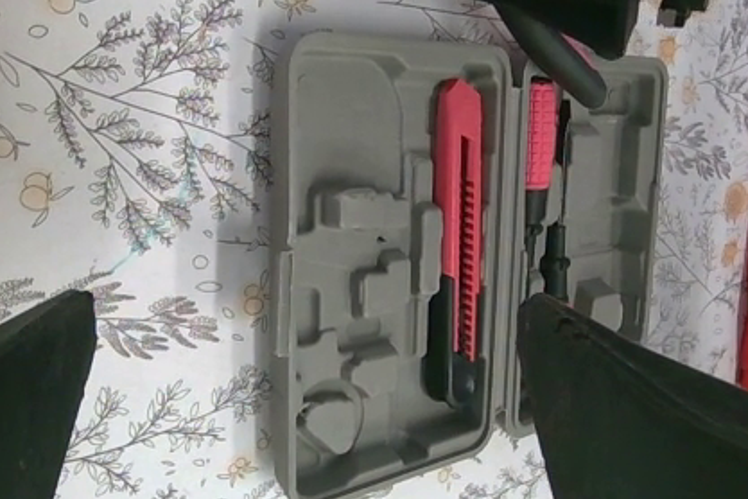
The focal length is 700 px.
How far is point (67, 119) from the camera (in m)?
0.248
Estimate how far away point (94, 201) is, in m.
0.257
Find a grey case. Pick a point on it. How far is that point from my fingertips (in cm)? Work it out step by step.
Where the fingertips would meet: pixel (301, 305), depth ≈ 14.9 cm
Grey case: pixel (357, 225), depth ≈ 29.9 cm
Forward = object depth - fingertip depth = 29.9 - 14.9 = 15.0 cm
Right of the fingertips ≈ 2.0 cm
Down from the fingertips ≈ -1.5 cm
Total distance = sqrt(forward^2 + right^2 + down^2) = sqrt(15.0^2 + 2.0^2 + (-1.5)^2) = 15.2 cm
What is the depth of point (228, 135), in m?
0.282
